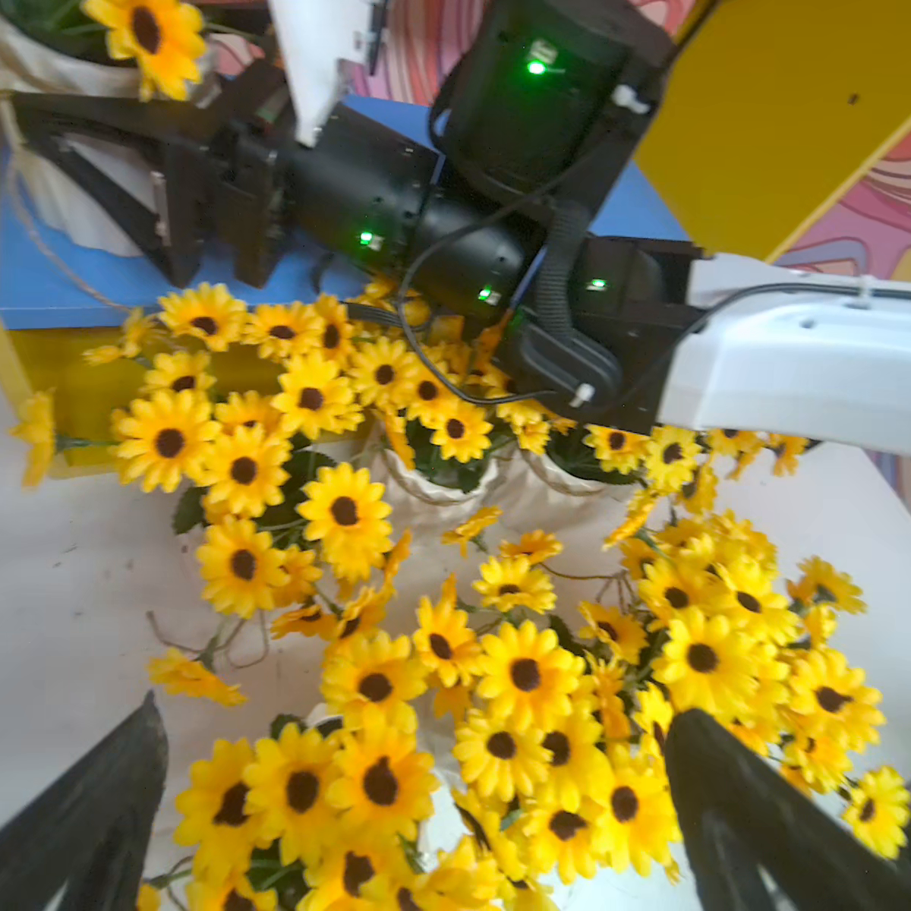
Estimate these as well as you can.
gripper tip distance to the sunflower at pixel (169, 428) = 5.9 inches
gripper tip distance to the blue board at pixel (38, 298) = 9.3 inches
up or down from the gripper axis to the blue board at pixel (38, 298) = up
